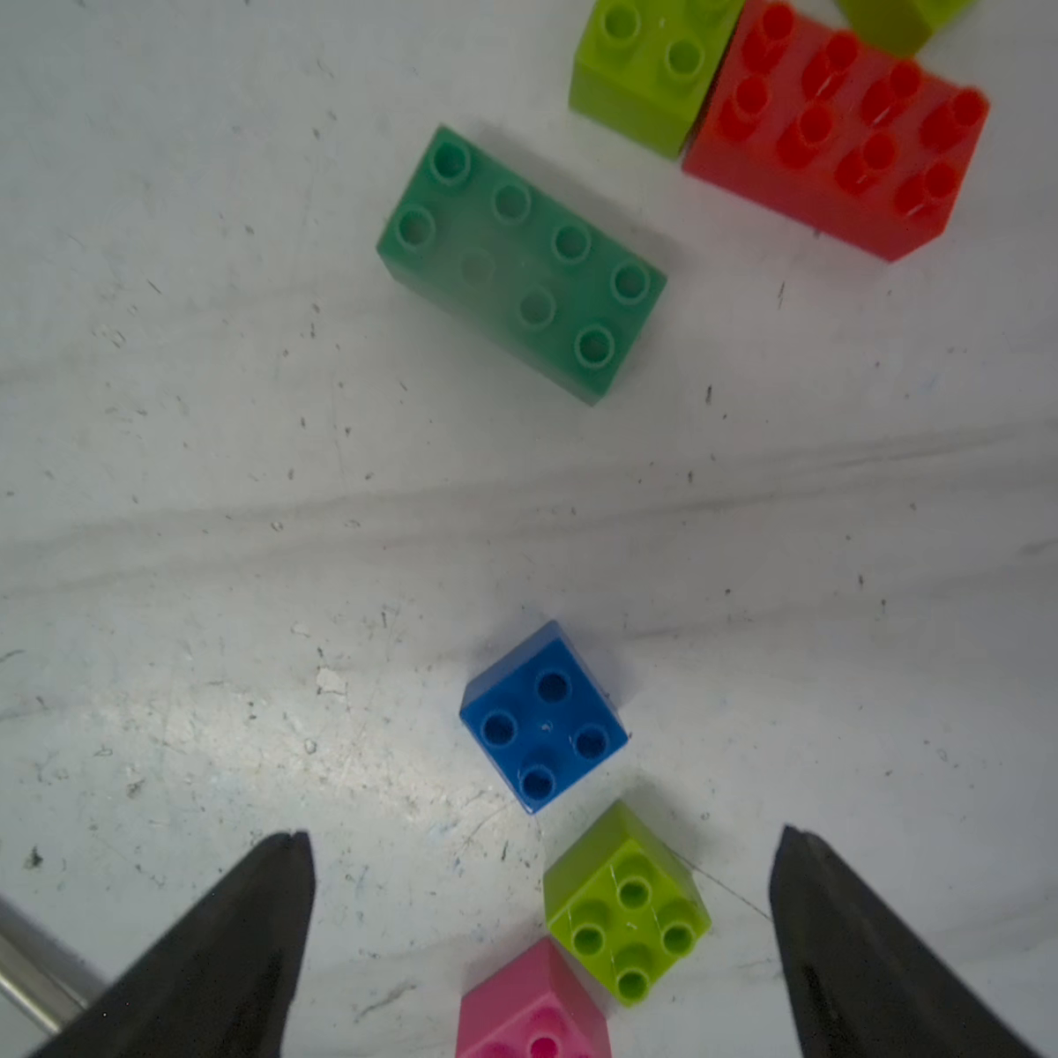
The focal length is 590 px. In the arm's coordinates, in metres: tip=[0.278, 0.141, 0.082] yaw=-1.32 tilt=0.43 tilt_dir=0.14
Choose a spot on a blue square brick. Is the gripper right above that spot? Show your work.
Blue square brick: at (544, 720)
Going straight down, the gripper lands at: (534, 734)
Error right in the image ≈ 0.002 m
Error up in the image ≈ 0.004 m
Image right, in the arm's axes = (cos(yaw), sin(yaw)) = (cos(-1.32), sin(-1.32)) = (0.248, -0.969)
Image up, in the arm's axes = (-sin(yaw), cos(yaw)) = (0.969, 0.248)
Move = error right × image right + error up × image up = 0.002 × (0.248, -0.969) + 0.004 × (0.969, 0.248) = (0.004, -0.001) m
Goal = tip + move = (0.278, 0.141) + (0.004, -0.001) = (0.282, 0.140) m
Length of the move = √(0.004² + (-0.001)²) = 0.004 m
Lined up (within 0.02 m)? 0.004 < 0.02, so yes
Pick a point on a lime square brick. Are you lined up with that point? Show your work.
Lime square brick: at (623, 905)
Going straight down, the gripper lands at: (534, 734)
Error right in the image ≈ 0.023 m
Error up in the image ≈ -0.042 m
Image right, in the arm's axes = (cos(yaw), sin(yaw)) = (cos(-1.32), sin(-1.32)) = (0.248, -0.969)
Image up, in the arm's axes = (-sin(yaw), cos(yaw)) = (0.969, 0.248)
Move = error right × image right + error up × image up = 0.023 × (0.248, -0.969) + (-0.042) × (0.969, 0.248) = (-0.035, -0.033) m
Goal = tip + move = (0.278, 0.141) + (-0.035, -0.033) = (0.243, 0.108) m
Length of the move = √((-0.035)² + (-0.033)²) = 0.048 m
Lined up (within 0.02 m)? 0.048 ≥ 0.02, so no
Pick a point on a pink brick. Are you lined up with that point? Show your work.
Pink brick: at (531, 1007)
Going straight down, the gripper lands at: (534, 734)
Error right in the image ≈ -0.001 m
Error up in the image ≈ -0.071 m
Image right, in the arm's axes = (cos(yaw), sin(yaw)) = (cos(-1.32), sin(-1.32)) = (0.248, -0.969)
Image up, in the arm's axes = (-sin(yaw), cos(yaw)) = (0.969, 0.248)
Move = error right × image right + error up × image up = -0.001 × (0.248, -0.969) + (-0.071) × (0.969, 0.248) = (-0.069, -0.017) m
Goal = tip + move = (0.278, 0.141) + (-0.069, -0.017) = (0.209, 0.124) m
Length of the move = √((-0.069)² + (-0.017)²) = 0.071 m
Lined up (within 0.02 m)? 0.071 ≥ 0.02, so no
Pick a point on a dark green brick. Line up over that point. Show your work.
Dark green brick: at (517, 262)
Going straight down, the gripper lands at: (534, 734)
Error right in the image ≈ -0.005 m
Error up in the image ≈ 0.108 m
Image right, in the arm's axes = (cos(yaw), sin(yaw)) = (cos(-1.32), sin(-1.32)) = (0.248, -0.969)
Image up, in the arm's axes = (-sin(yaw), cos(yaw)) = (0.969, 0.248)
Move = error right × image right + error up × image up = -0.005 × (0.248, -0.969) + 0.108 × (0.969, 0.248) = (0.103, 0.032) m
Goal = tip + move = (0.278, 0.141) + (0.103, 0.032) = (0.381, 0.173) m
Length of the move = √(0.103² + 0.032²) = 0.108 m
Lined up already (within 0.02 m)? 0.108 ≥ 0.02, so no
